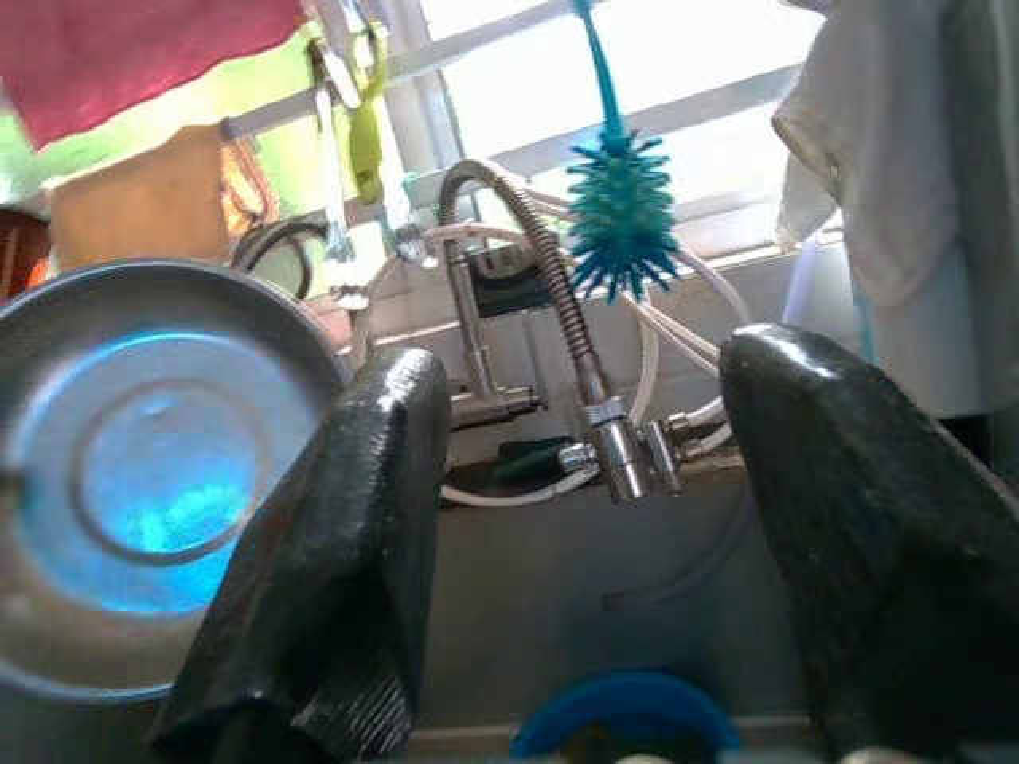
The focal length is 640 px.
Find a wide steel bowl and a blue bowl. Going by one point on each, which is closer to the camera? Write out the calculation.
Wide steel bowl: pixel (167, 385), depth ~ 31.9 cm
Blue bowl: pixel (639, 704), depth ~ 49.4 cm
Comparison: 31.9 < 49.4
Closer to the camera: wide steel bowl
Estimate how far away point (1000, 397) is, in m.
0.283
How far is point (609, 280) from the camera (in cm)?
34.5
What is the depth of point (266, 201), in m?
0.614
